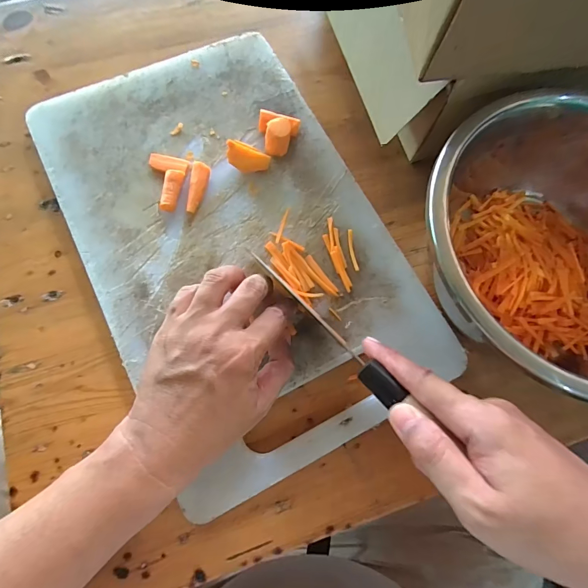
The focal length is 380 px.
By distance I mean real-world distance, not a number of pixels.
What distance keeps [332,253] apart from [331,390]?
4.61 inches

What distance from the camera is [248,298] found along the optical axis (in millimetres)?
266

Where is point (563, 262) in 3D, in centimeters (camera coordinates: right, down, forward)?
(22.4, -2.6, 31.9)

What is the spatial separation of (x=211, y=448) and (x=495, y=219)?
31.0 cm

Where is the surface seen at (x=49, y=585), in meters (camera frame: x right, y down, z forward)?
(-0.135, 0.160, 0.211)

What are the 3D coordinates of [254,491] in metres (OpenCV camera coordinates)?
(-0.029, 0.144, 0.280)

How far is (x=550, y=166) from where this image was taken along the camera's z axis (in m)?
0.374

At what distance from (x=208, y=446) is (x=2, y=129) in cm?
36.9

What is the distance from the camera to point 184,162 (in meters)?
0.355

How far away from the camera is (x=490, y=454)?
195 mm

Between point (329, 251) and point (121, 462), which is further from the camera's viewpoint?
point (329, 251)

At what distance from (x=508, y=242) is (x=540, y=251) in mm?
28

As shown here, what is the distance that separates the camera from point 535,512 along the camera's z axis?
0.176 meters

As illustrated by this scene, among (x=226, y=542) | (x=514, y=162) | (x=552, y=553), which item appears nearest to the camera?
(x=552, y=553)

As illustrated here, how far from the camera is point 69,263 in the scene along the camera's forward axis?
33.2 cm

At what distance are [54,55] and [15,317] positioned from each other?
0.286 meters

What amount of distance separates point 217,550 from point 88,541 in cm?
9.7

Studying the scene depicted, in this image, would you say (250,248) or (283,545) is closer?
(283,545)

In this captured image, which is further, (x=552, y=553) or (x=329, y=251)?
(x=329, y=251)

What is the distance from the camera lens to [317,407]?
31.1 cm

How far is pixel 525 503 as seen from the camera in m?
0.179

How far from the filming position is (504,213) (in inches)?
13.90

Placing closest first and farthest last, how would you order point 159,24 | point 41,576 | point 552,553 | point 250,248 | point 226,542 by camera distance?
1. point 552,553
2. point 41,576
3. point 226,542
4. point 250,248
5. point 159,24
